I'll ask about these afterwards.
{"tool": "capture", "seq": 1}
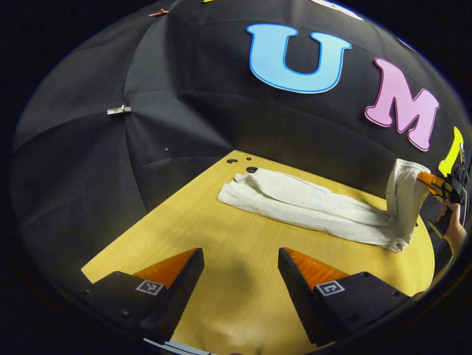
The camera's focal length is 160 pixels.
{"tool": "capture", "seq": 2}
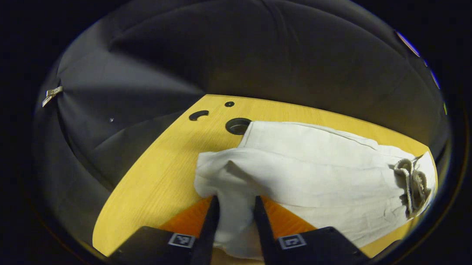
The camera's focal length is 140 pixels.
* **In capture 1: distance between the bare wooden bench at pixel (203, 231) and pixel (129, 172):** 0.547 m.
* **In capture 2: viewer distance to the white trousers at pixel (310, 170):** 0.149 m.
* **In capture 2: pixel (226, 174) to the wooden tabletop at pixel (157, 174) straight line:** 0.103 m.
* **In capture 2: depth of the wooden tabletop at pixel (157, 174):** 0.167 m.
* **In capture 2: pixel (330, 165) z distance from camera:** 0.158 m.
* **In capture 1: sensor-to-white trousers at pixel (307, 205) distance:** 0.426 m.
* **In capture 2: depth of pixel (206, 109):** 0.320 m.
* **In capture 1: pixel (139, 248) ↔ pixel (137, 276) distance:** 0.225 m.
